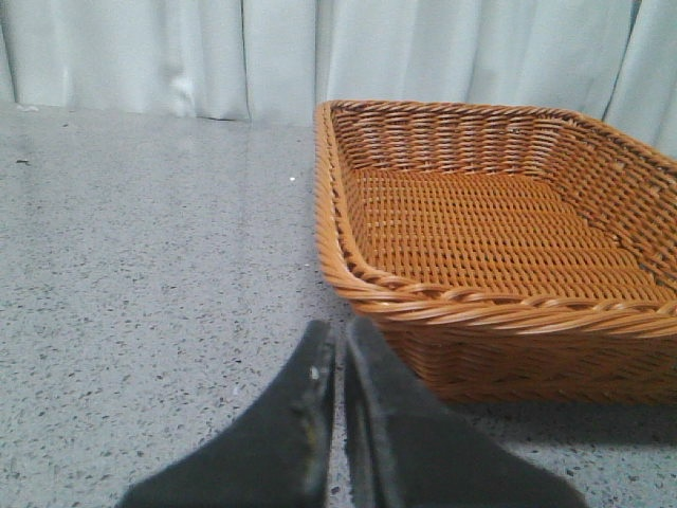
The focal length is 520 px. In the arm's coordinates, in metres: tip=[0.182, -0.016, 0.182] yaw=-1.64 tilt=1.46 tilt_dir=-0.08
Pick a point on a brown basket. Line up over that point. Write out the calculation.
Brown basket: at (501, 237)
Where the gripper would land: (337, 381)
Gap right in the image ~ 0.122 m
Gap up in the image ~ 0.228 m
Image right, in the arm's axes = (cos(yaw), sin(yaw)) = (cos(-1.64), sin(-1.64)) = (-0.069, -0.998)
Image up, in the arm's axes = (-sin(yaw), cos(yaw)) = (0.998, -0.069)
Move = gap right * image right + gap up * image up = 0.122 * (-0.069, -0.998) + 0.228 * (0.998, -0.069) = (0.219, -0.137) m
Target = tip + move = (0.182, -0.016) + (0.219, -0.137) = (0.401, -0.153) m
Distance to move = sqrt(0.219**2 + (-0.137)**2) = 0.258 m
Lined up before the move (within 0.02 m)? 0.258 >= 0.02, so no
